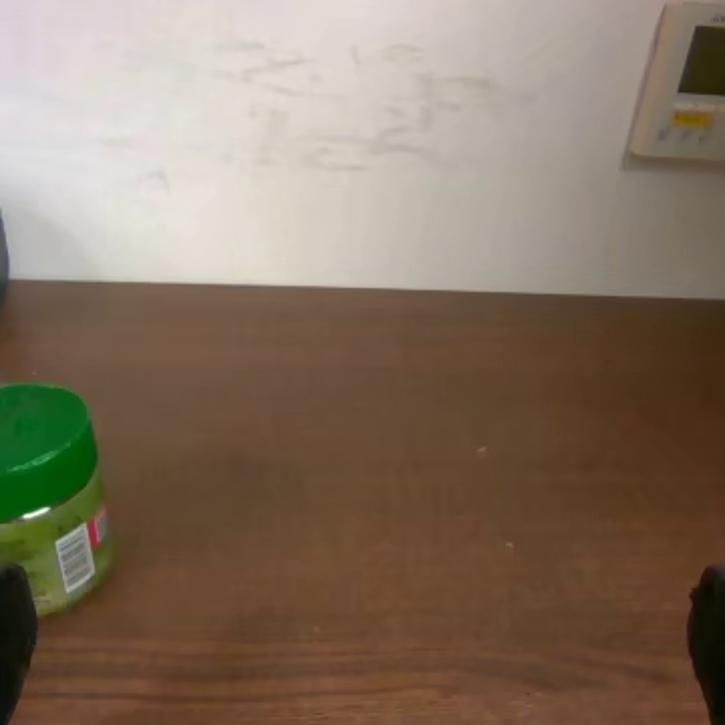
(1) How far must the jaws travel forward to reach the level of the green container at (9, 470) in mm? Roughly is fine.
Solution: ~132 mm
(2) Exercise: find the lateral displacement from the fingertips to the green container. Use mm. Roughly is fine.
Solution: Left by 131 mm
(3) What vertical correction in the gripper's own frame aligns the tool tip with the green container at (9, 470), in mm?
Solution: Down by 68 mm
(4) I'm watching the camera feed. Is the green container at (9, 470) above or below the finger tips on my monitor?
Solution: Above
